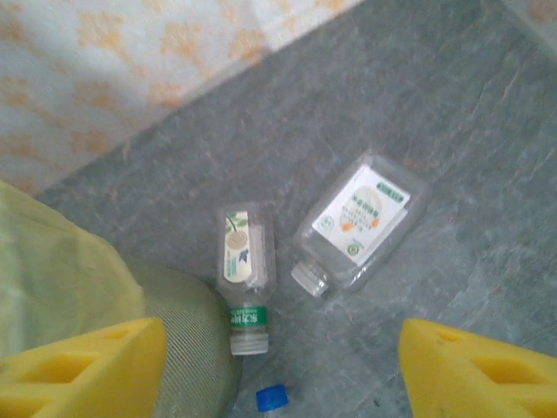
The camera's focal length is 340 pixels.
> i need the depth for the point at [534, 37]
It's 16.1 in away.
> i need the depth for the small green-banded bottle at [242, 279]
It's 14.1 in away.
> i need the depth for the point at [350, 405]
It's 13.5 in away.
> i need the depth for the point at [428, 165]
It's 15.6 in away.
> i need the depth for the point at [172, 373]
It's 10.3 in away.
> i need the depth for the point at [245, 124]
It's 19.3 in away.
